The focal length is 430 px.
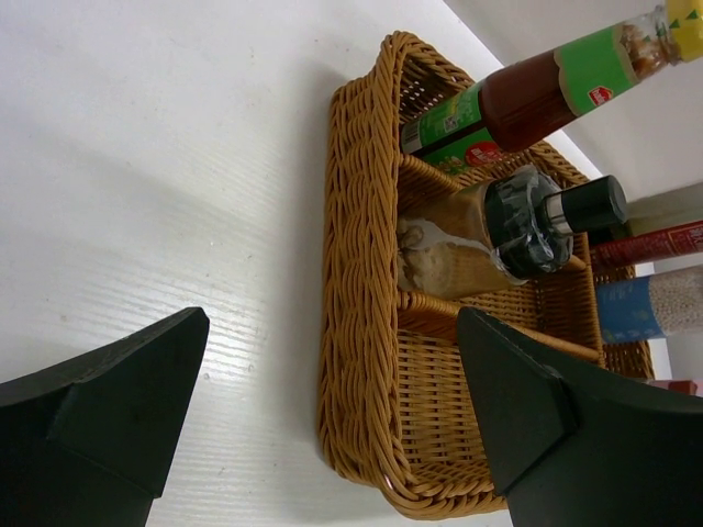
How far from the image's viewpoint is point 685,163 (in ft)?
2.26

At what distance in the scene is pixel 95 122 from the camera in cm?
20.4

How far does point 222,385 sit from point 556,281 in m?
0.34

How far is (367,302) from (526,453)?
0.436ft

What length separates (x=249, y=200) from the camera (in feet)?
0.82

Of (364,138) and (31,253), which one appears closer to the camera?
(31,253)

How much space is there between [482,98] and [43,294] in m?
0.26

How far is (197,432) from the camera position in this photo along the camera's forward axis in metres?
0.20

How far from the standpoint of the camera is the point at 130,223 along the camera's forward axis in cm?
20.4

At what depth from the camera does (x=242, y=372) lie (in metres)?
0.22

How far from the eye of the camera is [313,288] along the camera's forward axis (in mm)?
265

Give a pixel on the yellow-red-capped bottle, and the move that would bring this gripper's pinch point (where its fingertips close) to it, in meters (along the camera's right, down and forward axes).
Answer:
[549,81], offset (0.121, -0.122, 0.089)

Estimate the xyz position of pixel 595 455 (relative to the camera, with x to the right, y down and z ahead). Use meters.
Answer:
(0.040, 0.030, 0.067)

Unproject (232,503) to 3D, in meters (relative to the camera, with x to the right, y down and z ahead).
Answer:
(-0.054, 0.113, 0.205)

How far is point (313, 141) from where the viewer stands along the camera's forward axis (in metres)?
0.29

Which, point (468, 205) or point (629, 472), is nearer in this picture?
point (629, 472)

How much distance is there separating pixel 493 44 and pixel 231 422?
54.6 centimetres

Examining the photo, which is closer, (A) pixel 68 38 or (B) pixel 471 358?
(B) pixel 471 358
